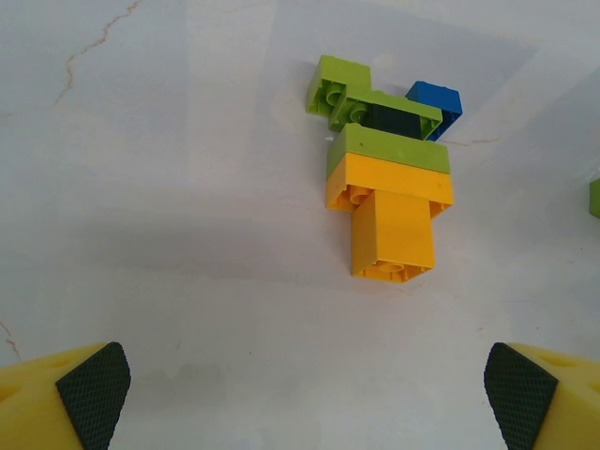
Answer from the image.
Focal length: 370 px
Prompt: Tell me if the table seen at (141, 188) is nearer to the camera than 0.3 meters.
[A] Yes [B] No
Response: A

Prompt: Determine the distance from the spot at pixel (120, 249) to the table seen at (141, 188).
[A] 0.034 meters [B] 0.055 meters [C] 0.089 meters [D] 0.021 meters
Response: A

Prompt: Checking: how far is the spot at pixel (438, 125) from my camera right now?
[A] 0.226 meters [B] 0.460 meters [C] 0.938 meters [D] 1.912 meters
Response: A

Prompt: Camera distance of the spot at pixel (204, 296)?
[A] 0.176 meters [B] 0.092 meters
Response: A

